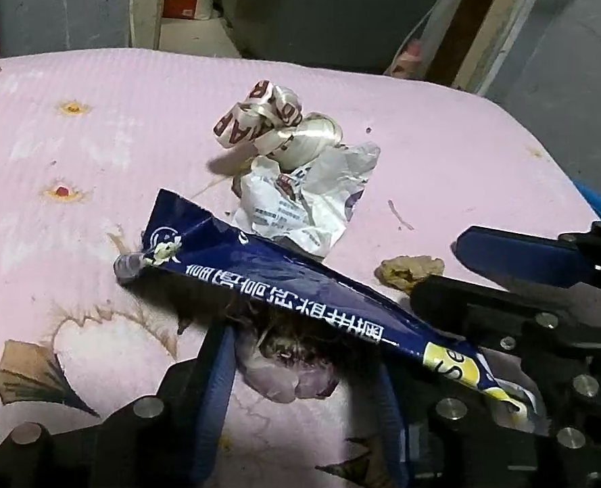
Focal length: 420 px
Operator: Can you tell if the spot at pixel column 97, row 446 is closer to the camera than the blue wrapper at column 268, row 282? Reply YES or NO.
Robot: YES
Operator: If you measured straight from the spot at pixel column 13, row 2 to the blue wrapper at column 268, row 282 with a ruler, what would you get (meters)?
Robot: 0.595 meters
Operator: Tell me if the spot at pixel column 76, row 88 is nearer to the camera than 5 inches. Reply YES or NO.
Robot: NO
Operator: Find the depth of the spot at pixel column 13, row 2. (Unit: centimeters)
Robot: 39.9 centimeters
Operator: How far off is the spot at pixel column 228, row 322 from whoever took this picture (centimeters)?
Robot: 11.3 centimeters
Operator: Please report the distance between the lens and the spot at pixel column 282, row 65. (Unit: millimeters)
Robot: 239 millimeters
